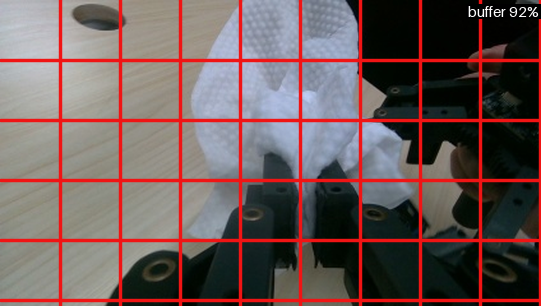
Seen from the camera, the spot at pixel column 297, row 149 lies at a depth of 9 cm.
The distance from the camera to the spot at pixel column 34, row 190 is 18 cm.
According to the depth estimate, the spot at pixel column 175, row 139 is 24 cm from the camera.
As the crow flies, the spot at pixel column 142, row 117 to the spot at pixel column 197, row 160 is 6 cm.
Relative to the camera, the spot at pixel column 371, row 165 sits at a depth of 11 cm.
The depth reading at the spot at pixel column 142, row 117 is 24 cm.
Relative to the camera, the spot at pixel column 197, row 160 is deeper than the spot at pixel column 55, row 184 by 5 cm.
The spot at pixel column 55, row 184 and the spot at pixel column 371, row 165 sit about 20 cm from each other.
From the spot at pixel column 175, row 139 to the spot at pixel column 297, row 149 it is 17 cm.
